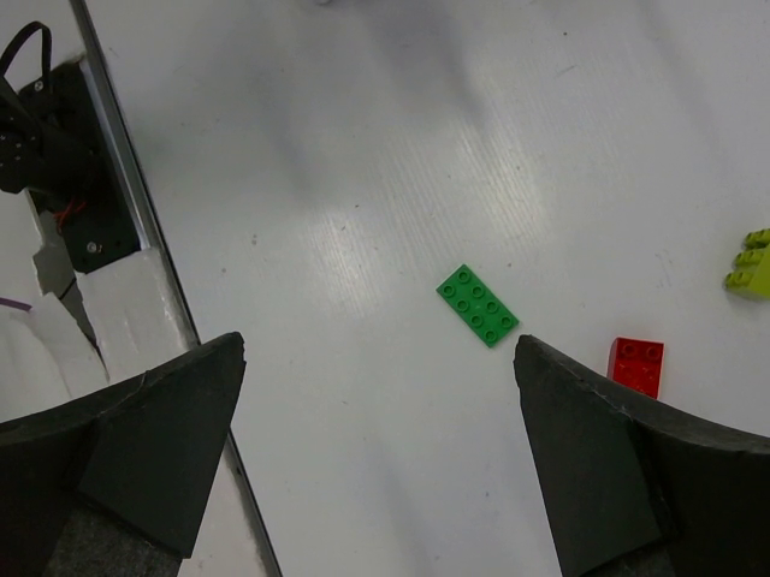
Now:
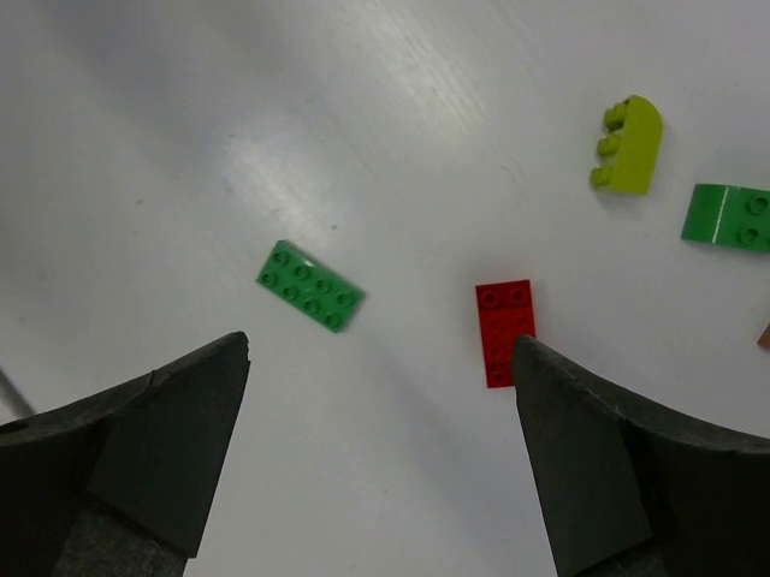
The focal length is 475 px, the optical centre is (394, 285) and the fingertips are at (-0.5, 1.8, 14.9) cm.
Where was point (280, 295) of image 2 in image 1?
[454, 305]
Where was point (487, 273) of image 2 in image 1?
[629, 330]
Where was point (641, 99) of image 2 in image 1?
out of view
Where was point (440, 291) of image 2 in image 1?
[584, 336]
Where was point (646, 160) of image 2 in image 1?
out of view
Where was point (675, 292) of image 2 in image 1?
out of view
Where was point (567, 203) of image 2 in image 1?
[702, 294]
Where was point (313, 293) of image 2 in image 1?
[481, 311]
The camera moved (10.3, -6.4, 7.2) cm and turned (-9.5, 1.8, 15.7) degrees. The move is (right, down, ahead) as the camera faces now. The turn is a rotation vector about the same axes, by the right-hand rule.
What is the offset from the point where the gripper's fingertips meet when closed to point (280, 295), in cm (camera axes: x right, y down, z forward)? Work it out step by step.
Same point in image 1: (454, 305)
Lens distortion: small
Without the rotation = (454, 305) rotated by (9.5, -1.8, -15.7) degrees = (432, 212)
Parallax in x = 432 - 280 = 152 px
Pixels from centre = 432 - 394 = 38 px
Depth = (focal length * move right - pixels from centre * move ahead) / parallax = (475 * 10.3 - 38 * 7.2) / 152 = (4892.5 - 273.6) / 152 = 4618.9 / 152 = 30.4 cm
Right of the camera = (x - centre x) * depth / focal length = (280 - 394) * 30.4 / 475 = -7.3 cm
Down from the camera = (y - centre y) * depth / focal length = (295 - 285) * 30.4 / 475 = 0.6 cm
From the fingertips = (right, down, depth) - fingertips = (-7.3, 0.6, 30.4) - (-0.5, 1.8, 14.9) = (-6.8, -1.2, 15.5) cm
If I closed now, would that point be between the fingertips? no
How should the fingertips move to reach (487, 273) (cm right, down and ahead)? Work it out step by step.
Same point in image 1: (629, 330)
Lens distortion: small
Without the rotation = (629, 330) rotated by (9.5, -1.8, -15.7) degrees = (606, 189)
Parallax in x = 606 - 487 = 119 px
Pixels from centre = 606 - 394 = 212 px
Depth = (focal length * move right - pixels from centre * move ahead) / parallax = (475 * 10.3 - 212 * 7.2) / 119 = (4892.5 - 1526.4) / 119 = 3366.1 / 119 = 28.3 cm
Right of the camera = (x - centre x) * depth / focal length = (487 - 394) * 28.3 / 475 = 5.5 cm
Down from the camera = (y - centre y) * depth / focal length = (273 - 285) * 28.3 / 475 = -0.7 cm
From the fingertips = (right, down, depth) - fingertips = (5.5, -0.7, 28.3) - (-0.5, 1.8, 14.9) = (6.0, -2.5, 13.4) cm
If I closed now, would that point be between the fingertips? no
